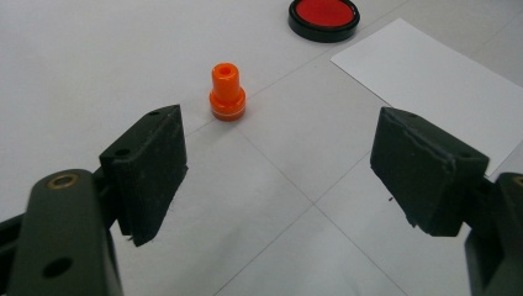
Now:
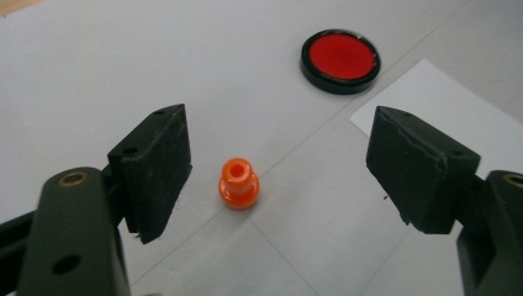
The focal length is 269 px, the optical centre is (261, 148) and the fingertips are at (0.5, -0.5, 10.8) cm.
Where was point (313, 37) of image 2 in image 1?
out of view
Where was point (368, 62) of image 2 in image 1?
[348, 14]
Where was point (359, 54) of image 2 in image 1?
[340, 10]
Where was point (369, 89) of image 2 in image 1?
[349, 39]
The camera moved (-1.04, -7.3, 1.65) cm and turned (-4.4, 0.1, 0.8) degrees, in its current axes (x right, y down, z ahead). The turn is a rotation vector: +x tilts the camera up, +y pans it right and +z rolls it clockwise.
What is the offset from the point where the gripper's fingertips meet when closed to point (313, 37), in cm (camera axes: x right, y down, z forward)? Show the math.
Same point in image 1: out of view, so can't triangulate
Estimated depth ≈ 23.8 cm
Right of the camera = (x − centre x) × depth / focal length = (313 − 261) × 23.8 / 269 = 4.6 cm
Down from the camera = (y − centre y) × depth / focal length = (37 − 148) × 23.8 / 269 = -9.8 cm
Offset = (right, down, depth) − fingertips = (4.6, -9.8, 23.8) − (0.5, -0.5, 10.8) = (4.1, -9.3, 13.0) cm
Between the fingers? no
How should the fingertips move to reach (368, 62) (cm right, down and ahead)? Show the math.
Same point in image 1: (348, 14)
Lens distortion: small
Without the rotation = (348, 14) rotated by (4.4, -0.1, -0.8) degrees = (349, -14)
Parallax in y = -14 − 62 = -76 px
Pixels from centre = -14 − 148 = -162 px
Depth = (focal length × move down − pixels from centre × move ahead) / parallax = (269 × (-7.3) − (-162) × 1.65) / (-76) = (-1963.7 − (-267.3)) / (-76) = -1696.4 / (-76) = 22.3 cm
Right of the camera = (x − centre x) × depth / focal length = (368 − 261) × 22.3 / 269 = 8.9 cm
Down from the camera = (y − centre y) × depth / focal length = (62 − 148) × 22.3 / 269 = -7.1 cm
Offset = (right, down, depth) − fingertips = (8.9, -7.1, 22.3) − (0.5, -0.5, 10.8) = (8.4, -6.6, 11.5) cm
Between the fingers? no
